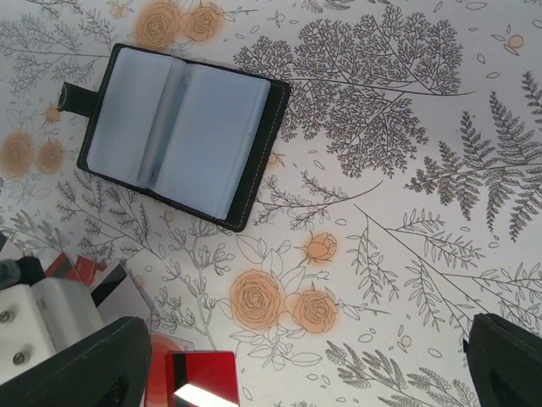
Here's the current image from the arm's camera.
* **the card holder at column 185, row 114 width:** 10.1 centimetres
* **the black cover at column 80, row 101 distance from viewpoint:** 27.6 centimetres
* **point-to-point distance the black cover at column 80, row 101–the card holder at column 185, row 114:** 9.2 centimetres
